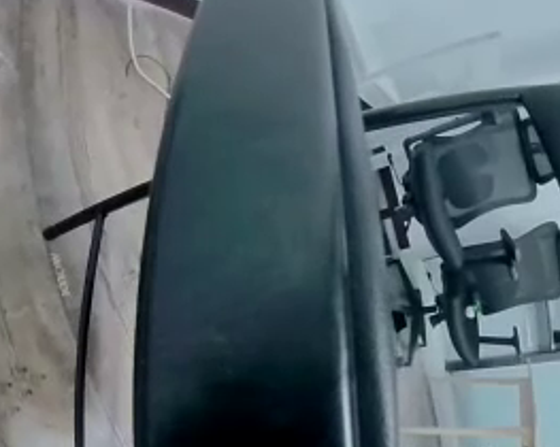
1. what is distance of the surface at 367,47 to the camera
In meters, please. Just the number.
1.19
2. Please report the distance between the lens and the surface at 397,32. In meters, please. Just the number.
1.48
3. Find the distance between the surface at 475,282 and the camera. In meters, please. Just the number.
1.67
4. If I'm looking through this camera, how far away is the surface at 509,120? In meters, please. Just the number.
1.50
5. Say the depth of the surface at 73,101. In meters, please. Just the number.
0.72
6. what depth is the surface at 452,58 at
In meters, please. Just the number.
0.98
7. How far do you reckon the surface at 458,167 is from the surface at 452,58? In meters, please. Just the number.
0.73
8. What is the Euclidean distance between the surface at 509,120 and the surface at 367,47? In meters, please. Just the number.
0.94
